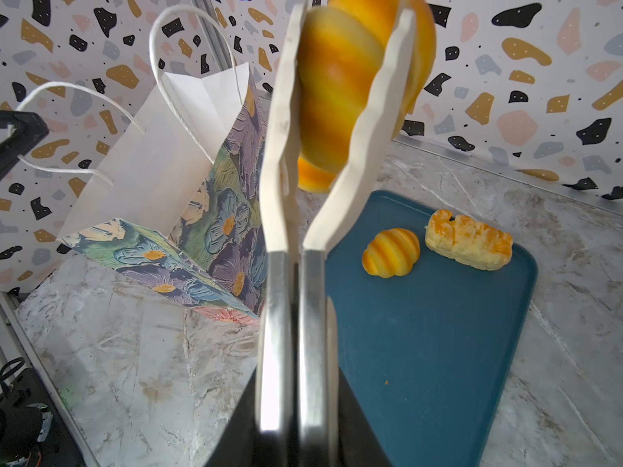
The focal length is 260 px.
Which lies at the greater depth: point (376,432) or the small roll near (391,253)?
The small roll near (391,253).
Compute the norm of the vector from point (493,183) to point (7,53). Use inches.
Roughly 33.8 in.
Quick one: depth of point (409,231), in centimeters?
Roughly 42.0 cm.
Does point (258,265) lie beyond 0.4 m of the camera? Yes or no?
No.
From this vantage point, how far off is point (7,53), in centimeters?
Roughly 41.1 cm.
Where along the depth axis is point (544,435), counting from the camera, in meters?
Roughly 0.314 m.
